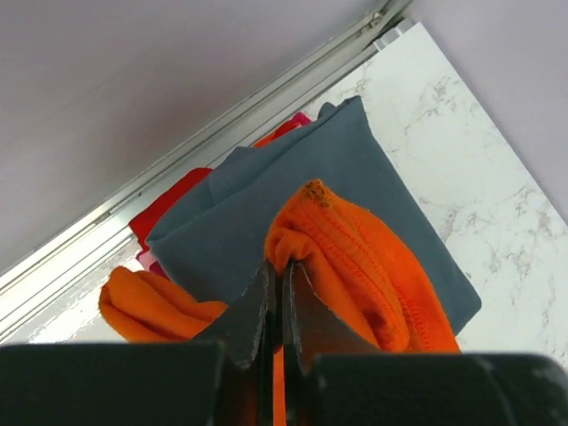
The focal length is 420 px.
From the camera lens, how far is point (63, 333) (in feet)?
1.292

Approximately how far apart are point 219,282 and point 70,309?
0.171 metres

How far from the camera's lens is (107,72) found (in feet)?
0.750

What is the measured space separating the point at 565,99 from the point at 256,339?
531 millimetres

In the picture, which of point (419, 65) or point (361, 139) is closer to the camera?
point (361, 139)

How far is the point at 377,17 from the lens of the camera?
55.7 centimetres

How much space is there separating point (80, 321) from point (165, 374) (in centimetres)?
42.1

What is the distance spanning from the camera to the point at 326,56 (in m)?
0.527

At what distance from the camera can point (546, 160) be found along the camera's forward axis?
539 mm

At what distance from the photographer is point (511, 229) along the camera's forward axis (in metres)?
0.548

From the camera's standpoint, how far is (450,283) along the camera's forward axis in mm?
396

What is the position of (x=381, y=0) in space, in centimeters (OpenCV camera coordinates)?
(12.6, -27.4, 53.5)

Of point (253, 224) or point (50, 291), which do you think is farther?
point (50, 291)

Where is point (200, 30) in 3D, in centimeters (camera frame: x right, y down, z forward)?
(-5.3, -11.5, 26.2)

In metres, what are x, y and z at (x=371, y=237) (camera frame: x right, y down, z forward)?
(0.035, 0.010, 0.168)

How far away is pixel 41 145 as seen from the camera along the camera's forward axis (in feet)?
0.821

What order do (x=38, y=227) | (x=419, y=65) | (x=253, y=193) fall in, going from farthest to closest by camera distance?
1. (x=419, y=65)
2. (x=38, y=227)
3. (x=253, y=193)

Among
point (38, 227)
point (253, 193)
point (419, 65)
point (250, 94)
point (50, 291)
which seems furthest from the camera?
point (419, 65)

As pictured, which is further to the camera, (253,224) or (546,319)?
(546,319)

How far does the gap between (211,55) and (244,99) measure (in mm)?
180

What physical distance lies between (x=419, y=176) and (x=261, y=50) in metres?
0.254

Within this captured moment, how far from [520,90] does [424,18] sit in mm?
154

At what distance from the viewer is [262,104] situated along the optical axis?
0.502 m
